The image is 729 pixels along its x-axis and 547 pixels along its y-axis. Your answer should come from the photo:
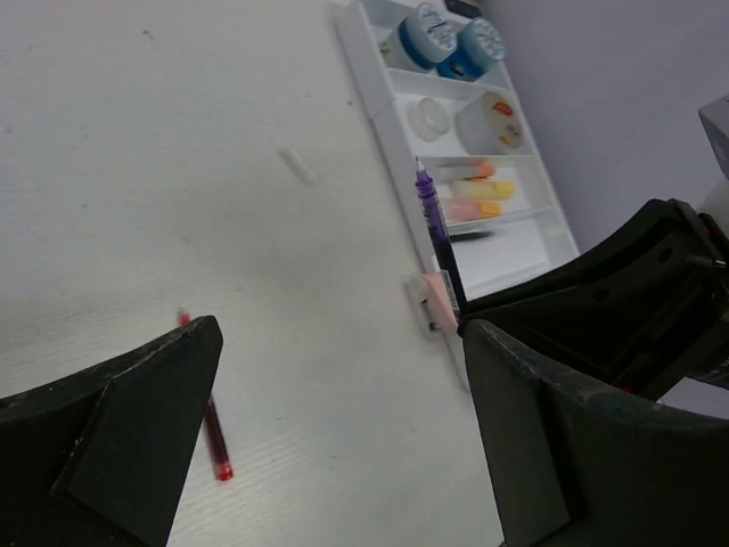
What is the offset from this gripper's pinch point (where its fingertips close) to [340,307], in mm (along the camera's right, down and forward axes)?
(-9, 9, 253)

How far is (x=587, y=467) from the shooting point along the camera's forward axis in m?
0.07

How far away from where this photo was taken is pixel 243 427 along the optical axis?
321 mm

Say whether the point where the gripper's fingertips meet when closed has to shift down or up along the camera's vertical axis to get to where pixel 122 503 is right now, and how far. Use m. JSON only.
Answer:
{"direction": "down", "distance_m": 0.030}

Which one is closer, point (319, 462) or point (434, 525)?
point (319, 462)

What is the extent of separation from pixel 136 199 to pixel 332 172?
0.618 ft

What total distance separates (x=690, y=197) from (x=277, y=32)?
617 millimetres

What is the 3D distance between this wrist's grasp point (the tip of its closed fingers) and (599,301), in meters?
0.15

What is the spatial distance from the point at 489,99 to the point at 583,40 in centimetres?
26.9

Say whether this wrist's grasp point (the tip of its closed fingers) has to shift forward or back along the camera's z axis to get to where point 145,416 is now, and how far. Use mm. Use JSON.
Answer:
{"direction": "back", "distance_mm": 49}

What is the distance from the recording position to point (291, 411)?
1.135 ft

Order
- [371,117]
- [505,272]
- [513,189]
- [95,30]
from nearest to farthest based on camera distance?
1. [95,30]
2. [371,117]
3. [505,272]
4. [513,189]

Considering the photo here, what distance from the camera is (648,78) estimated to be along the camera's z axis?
655mm

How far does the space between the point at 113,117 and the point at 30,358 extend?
179 mm

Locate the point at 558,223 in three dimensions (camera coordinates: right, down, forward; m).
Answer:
(0.286, -0.076, 0.627)

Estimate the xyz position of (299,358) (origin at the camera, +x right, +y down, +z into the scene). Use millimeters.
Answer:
(-46, 65, 363)

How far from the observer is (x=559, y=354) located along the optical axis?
0.24 metres

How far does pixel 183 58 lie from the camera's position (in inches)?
14.87

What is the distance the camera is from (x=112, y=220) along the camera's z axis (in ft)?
1.01

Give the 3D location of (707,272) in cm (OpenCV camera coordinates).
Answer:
(15.0, -0.2, 18.8)

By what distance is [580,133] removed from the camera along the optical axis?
736 millimetres

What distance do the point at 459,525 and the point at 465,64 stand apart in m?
0.54

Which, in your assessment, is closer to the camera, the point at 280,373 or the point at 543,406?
the point at 543,406

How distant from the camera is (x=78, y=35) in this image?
328mm

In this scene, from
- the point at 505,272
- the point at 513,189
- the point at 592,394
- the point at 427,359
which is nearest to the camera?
the point at 592,394

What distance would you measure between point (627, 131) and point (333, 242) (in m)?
0.55

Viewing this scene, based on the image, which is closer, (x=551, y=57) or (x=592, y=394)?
(x=592, y=394)
